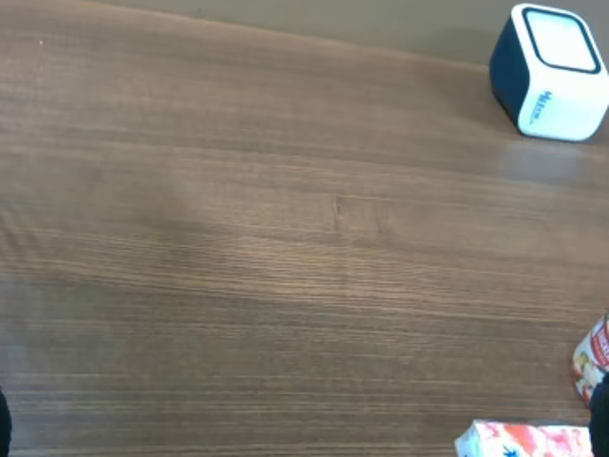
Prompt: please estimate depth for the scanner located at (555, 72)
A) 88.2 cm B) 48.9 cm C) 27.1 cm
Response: B

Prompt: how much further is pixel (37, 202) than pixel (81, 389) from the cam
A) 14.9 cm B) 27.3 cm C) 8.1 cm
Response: C

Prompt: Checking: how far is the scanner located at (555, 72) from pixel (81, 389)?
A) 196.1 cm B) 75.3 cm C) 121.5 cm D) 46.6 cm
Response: D

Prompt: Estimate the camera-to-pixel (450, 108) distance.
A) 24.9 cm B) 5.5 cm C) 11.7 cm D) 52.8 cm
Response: D

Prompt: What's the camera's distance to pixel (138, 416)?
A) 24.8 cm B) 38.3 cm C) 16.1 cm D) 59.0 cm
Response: A

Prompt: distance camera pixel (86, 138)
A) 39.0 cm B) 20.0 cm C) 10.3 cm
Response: A

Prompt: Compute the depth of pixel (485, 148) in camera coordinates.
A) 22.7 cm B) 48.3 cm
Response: B

